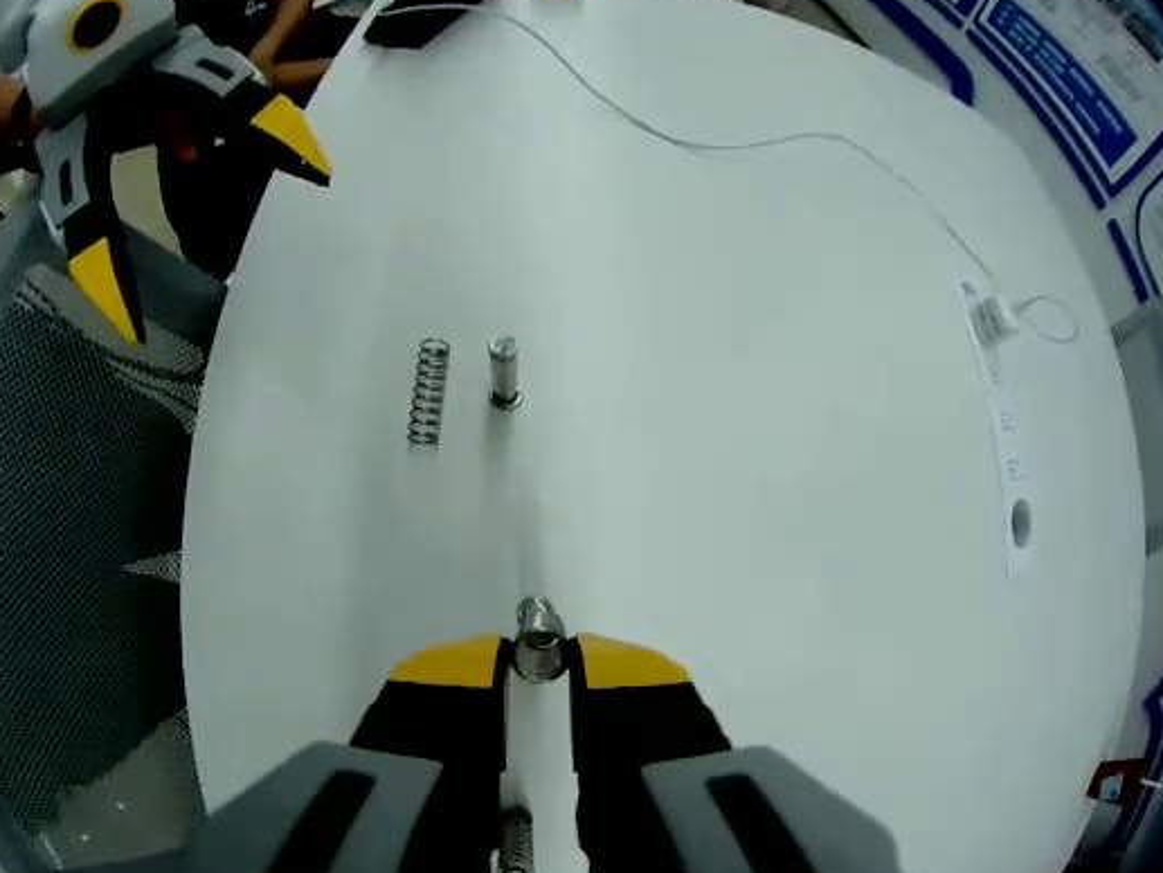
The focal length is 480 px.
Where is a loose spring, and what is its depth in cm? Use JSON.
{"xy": [426, 394], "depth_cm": 23.1}
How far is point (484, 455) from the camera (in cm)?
23.0
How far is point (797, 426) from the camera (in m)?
0.242
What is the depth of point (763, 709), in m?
0.195
